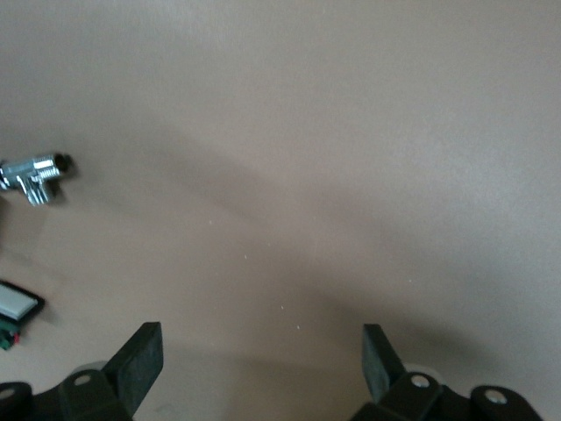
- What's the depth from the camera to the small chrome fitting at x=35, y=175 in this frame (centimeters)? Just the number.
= 26.5
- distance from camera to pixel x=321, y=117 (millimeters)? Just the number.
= 260
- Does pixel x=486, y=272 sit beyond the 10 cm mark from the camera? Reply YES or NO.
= YES.
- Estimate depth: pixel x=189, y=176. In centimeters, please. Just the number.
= 27.9
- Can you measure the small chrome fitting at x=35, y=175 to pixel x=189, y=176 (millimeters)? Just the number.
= 119
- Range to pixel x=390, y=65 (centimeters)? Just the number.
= 24.7
